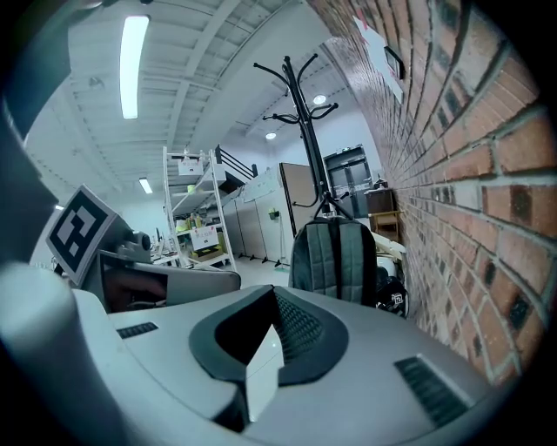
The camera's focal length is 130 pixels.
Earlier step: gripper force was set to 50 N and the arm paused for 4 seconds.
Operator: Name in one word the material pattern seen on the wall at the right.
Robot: Brick
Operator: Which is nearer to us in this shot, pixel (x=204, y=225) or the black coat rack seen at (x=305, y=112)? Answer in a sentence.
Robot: For pixel (x=204, y=225) versus the black coat rack seen at (x=305, y=112), closer to the camera is the black coat rack seen at (x=305, y=112).
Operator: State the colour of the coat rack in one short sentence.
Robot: The coat rack is black.
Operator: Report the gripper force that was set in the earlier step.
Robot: 50 N
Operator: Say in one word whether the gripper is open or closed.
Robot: Unsure
